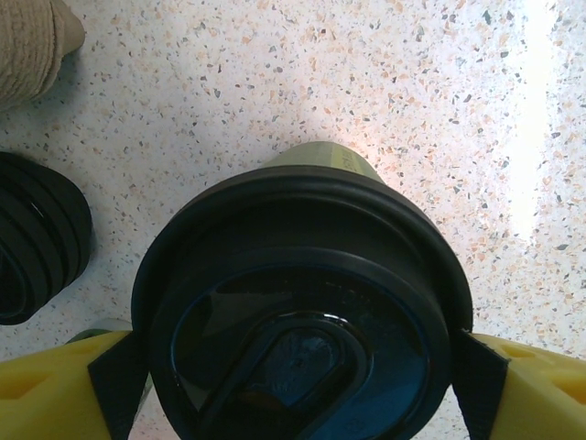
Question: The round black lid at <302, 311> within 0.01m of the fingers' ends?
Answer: No

